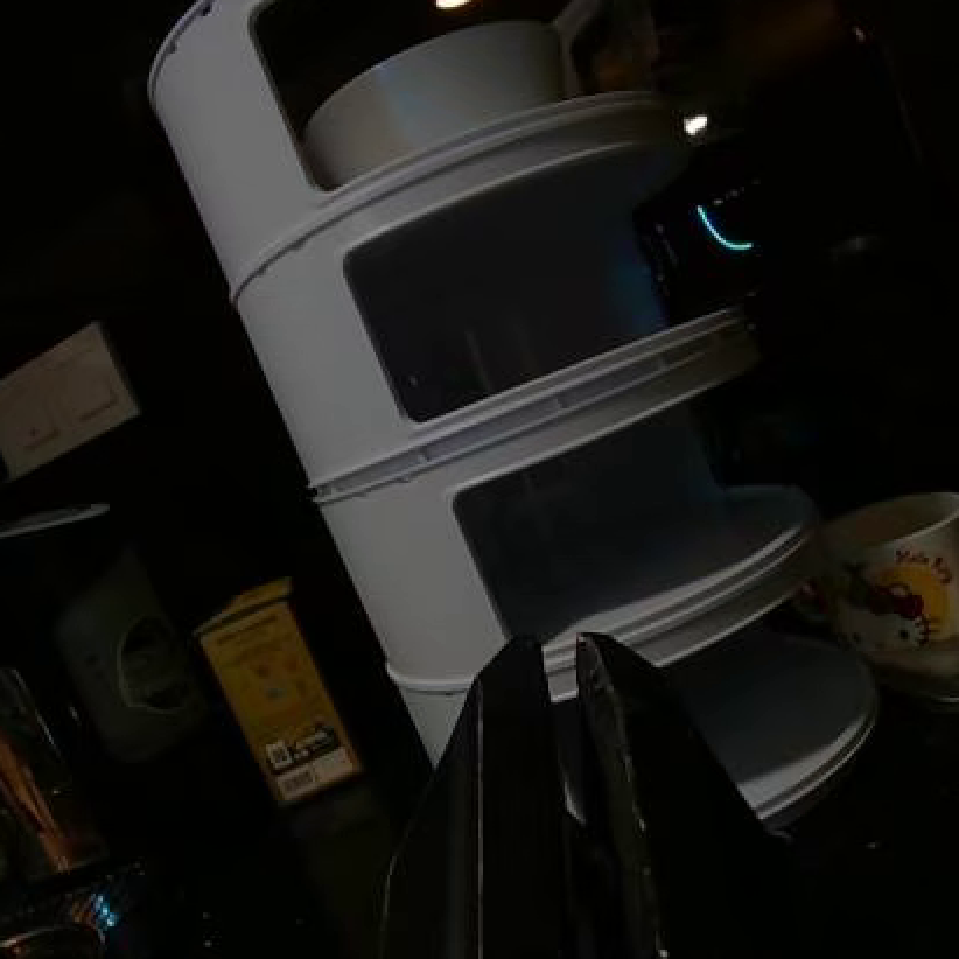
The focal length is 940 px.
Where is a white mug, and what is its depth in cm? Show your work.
Position in the image: (911, 584)
Endpoints: (891, 499), (925, 670)
Size in pixels = √((925 − 891)² + (670 − 499)²) = 174 px
True size ≈ 9.7 cm
Depth = focal length × true size / size in pixels = 940 × 9.7 / 174 = 52.4 cm
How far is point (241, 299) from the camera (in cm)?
44.3
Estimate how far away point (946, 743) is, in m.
0.433
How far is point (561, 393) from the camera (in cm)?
39.3
